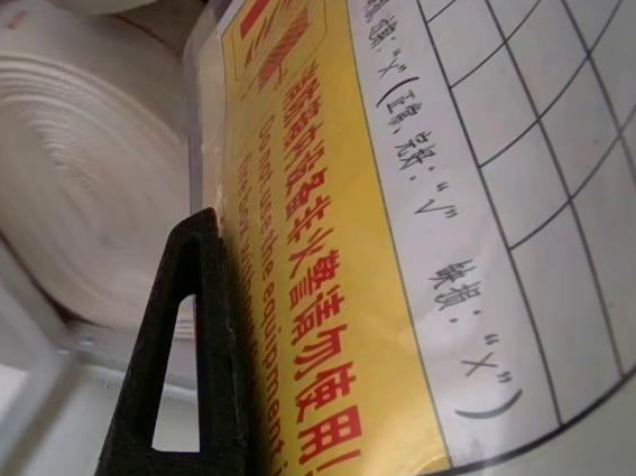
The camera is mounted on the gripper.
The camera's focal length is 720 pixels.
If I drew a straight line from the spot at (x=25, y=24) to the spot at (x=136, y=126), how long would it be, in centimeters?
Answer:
They're about 7.8 cm apart.
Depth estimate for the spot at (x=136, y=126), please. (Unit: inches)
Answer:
About 14.7 in.
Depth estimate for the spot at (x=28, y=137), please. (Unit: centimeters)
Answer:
It's about 39.9 cm away.
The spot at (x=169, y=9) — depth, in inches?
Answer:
I'd estimate 15.4 in.
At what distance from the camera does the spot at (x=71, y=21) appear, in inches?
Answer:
14.1 in, roughly.
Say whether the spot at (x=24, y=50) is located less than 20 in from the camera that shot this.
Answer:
Yes.
